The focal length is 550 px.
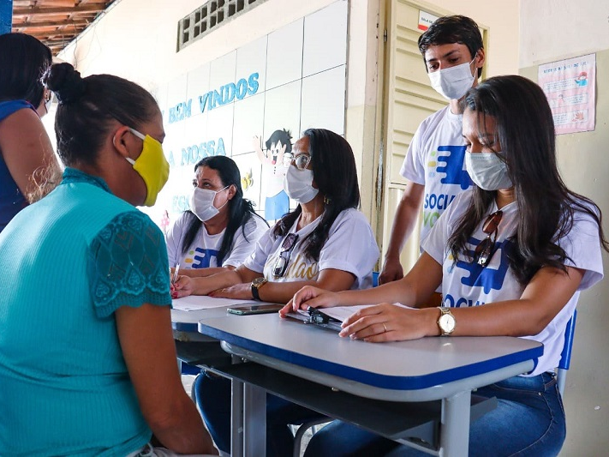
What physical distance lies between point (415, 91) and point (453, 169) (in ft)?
5.35

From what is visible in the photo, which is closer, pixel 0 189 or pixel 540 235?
pixel 540 235

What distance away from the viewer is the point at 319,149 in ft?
6.54

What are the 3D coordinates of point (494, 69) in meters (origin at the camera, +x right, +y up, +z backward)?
(1.46, 1.22, -4.25)

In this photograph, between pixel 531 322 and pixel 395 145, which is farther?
pixel 395 145

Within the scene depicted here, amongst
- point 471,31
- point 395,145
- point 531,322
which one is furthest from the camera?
point 395,145

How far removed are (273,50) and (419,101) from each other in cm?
113

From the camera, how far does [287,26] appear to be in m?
3.77

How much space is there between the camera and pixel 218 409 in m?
1.76

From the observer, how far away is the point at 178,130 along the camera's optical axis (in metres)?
5.34

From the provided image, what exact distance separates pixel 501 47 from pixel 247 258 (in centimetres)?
303

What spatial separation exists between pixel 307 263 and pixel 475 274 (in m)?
0.68

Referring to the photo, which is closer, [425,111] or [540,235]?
[540,235]

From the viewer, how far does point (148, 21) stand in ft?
19.9

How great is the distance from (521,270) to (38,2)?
20.8ft

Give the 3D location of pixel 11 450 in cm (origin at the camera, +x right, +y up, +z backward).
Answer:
(-43, -33, -80)

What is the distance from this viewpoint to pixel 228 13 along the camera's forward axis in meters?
4.50

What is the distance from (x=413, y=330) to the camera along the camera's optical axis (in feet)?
3.53

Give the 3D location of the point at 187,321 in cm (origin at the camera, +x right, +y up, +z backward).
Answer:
(-29, -23, -135)

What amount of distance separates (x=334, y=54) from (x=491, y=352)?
2733mm

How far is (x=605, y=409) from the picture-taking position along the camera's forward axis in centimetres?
166

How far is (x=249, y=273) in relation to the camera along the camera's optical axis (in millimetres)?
2179

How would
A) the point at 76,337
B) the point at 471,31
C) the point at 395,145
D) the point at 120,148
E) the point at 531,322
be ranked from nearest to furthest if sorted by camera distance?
the point at 76,337 → the point at 120,148 → the point at 531,322 → the point at 471,31 → the point at 395,145
